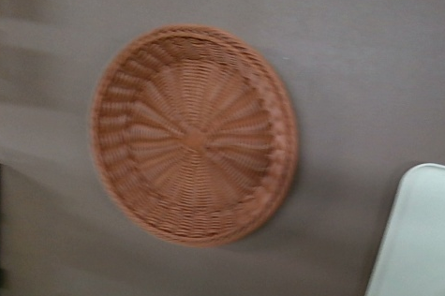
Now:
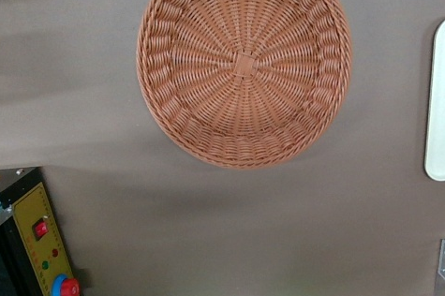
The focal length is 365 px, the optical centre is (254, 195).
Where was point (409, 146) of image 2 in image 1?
[350, 282]
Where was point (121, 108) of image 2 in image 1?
[80, 138]
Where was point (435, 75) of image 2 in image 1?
[395, 218]
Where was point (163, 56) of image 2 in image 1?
[123, 106]
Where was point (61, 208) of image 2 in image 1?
[5, 207]
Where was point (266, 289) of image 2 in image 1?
out of view
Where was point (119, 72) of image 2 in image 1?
[88, 107]
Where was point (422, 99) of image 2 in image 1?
[375, 238]
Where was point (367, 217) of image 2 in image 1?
out of view
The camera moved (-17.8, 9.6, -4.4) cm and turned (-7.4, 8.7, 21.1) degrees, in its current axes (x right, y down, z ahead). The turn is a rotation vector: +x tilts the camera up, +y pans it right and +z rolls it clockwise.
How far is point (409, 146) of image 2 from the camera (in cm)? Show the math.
Match in image 1: (350, 282)
Lens distortion: small
Without the rotation = (350, 282) rotated by (7.4, -8.7, -21.1) degrees = (308, 204)
Shift in x = 308 - 409 = -101 px
Pixels from centre = 308 - 254 = 54 px
Depth = (focal length * move right - pixels from centre * move ahead) / shift = (365 * (-17.8) - 54 * (-4.4)) / (-101) = (-6497 - (-237.6)) / (-101) = -6259.4 / (-101) = 62.0 cm
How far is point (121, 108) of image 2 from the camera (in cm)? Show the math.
Match in image 1: (80, 138)
Lens distortion: small
Without the rotation = (80, 138) rotated by (7.4, -8.7, -21.1) degrees = (-16, 168)
Shift in x = -16 - 121 = -137 px
Pixels from centre = -16 - 254 = -270 px
Depth = (focal length * move right - pixels from centre * move ahead) / shift = (365 * (-17.8) - (-270) * (-4.4)) / (-137) = (-6497 - 1188) / (-137) = -7685 / (-137) = 56.1 cm
